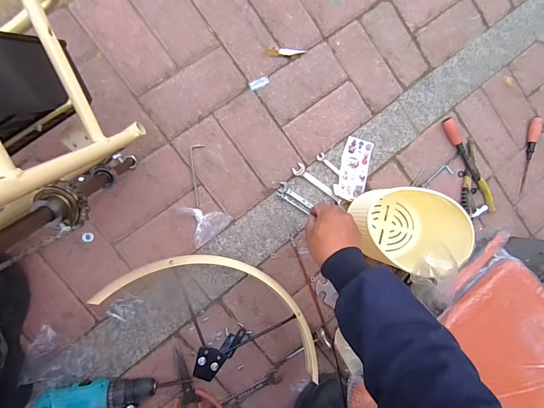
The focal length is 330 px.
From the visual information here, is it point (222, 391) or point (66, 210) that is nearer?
point (66, 210)

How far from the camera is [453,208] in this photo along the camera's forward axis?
632 millimetres

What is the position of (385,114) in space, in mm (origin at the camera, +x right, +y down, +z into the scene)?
(263, -206, 749)

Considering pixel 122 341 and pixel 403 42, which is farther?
pixel 403 42

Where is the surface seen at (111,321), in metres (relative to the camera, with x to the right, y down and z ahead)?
(-0.294, 0.216, 0.626)

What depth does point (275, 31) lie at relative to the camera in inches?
26.82

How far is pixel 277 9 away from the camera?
2.238 ft

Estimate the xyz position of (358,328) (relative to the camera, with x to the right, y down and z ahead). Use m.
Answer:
(0.110, 0.157, 0.413)

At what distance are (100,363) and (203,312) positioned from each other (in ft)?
0.65

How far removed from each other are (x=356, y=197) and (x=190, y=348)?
459mm

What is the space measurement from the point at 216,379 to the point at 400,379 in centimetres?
43.3

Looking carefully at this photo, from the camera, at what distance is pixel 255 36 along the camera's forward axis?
0.67 m

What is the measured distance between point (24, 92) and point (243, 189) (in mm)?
373

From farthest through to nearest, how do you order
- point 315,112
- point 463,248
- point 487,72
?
point 487,72
point 315,112
point 463,248

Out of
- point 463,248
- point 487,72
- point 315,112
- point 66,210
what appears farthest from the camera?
point 487,72

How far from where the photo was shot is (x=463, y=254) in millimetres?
620

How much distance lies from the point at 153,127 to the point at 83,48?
177 millimetres

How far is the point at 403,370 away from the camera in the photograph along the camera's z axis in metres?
0.35

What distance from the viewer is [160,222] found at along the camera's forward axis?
646 mm

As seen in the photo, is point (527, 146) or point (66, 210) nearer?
point (66, 210)

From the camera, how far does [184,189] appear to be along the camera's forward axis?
2.155ft

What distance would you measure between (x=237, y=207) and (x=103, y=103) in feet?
1.01

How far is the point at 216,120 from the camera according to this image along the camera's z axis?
665 mm
